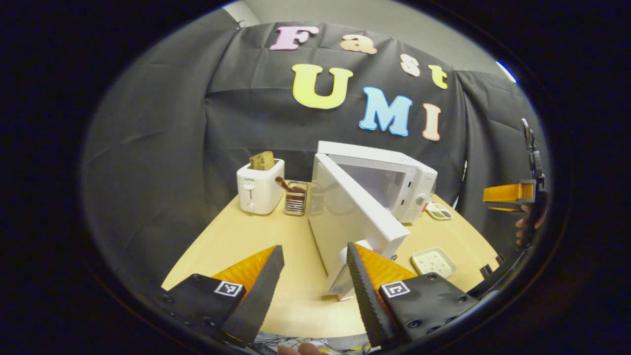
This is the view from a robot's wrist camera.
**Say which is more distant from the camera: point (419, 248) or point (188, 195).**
point (188, 195)

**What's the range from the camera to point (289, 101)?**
roughly 750 mm

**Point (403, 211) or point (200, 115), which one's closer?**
point (403, 211)

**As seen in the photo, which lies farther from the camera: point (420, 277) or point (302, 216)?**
point (302, 216)

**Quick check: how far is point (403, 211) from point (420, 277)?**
roughly 532 mm

